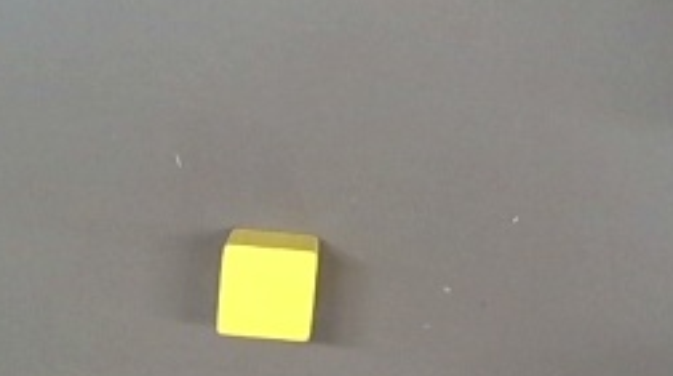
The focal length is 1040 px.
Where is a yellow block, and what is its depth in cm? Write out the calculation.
Position in the image: (268, 294)
Edges: (220, 280), (313, 289)
Apparent span = √((313 - 220)² + (289 - 280)²) = 93 px
Physical span ≈ 4.9 cm
Distance from the camera = focal length · physical span / apparent span = 1040 · 4.9 / 93 = 54.8 cm
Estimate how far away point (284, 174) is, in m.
0.583
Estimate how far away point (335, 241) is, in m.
0.589
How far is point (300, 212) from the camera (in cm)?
58.7
